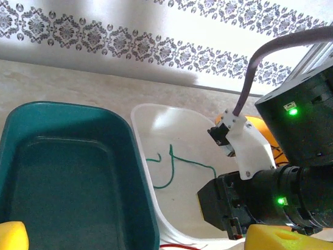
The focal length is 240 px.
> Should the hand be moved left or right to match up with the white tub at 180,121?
Right
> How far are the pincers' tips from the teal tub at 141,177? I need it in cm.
19.7 cm
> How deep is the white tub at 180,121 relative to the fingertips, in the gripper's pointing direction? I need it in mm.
354 mm
